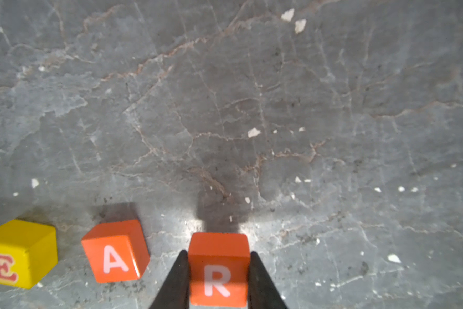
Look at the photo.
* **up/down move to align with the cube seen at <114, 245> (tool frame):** 0.1 centimeters up
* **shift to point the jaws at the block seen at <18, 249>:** 11.6 centimeters to the left / 0.0 centimeters up
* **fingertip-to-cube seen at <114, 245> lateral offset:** 6.2 centimeters to the left
